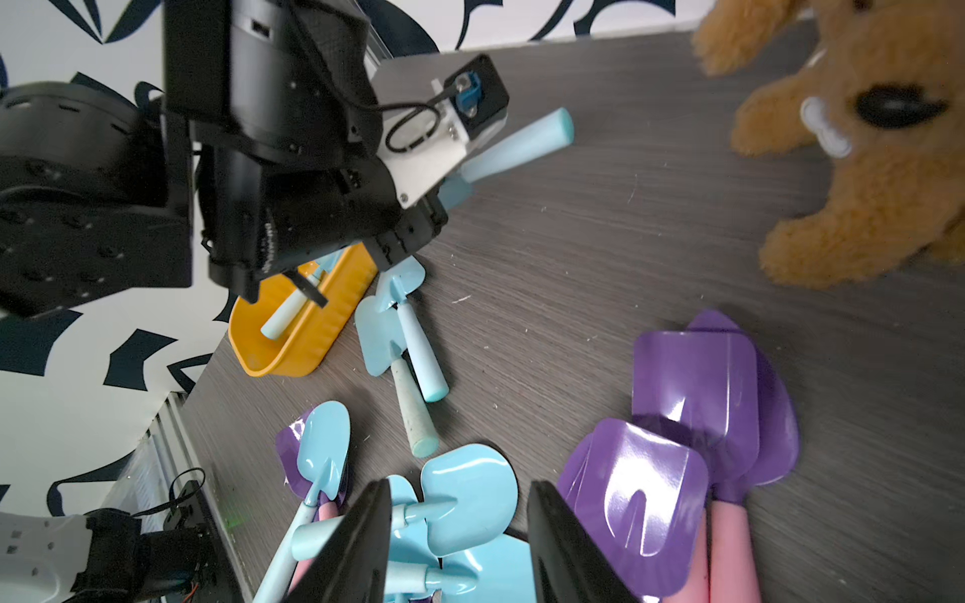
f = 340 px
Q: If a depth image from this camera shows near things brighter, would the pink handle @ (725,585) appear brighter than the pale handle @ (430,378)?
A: yes
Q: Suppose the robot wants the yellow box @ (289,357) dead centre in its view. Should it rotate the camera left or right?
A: left
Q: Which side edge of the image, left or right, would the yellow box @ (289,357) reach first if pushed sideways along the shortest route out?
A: left
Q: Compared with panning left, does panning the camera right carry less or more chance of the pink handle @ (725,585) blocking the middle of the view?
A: more
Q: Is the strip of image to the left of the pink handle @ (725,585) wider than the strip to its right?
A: yes
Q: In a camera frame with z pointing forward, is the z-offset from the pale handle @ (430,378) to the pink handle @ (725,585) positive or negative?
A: negative
